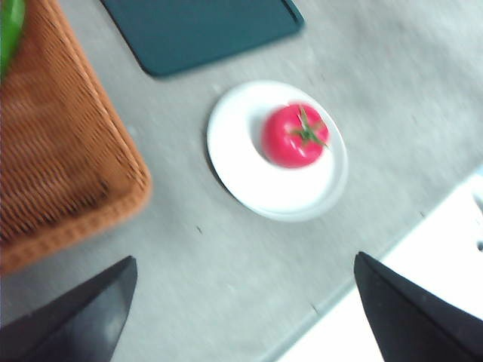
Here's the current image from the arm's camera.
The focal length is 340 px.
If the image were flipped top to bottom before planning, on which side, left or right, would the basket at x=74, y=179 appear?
left
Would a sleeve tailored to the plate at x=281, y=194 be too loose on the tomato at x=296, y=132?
yes
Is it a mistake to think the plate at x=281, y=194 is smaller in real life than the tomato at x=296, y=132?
yes
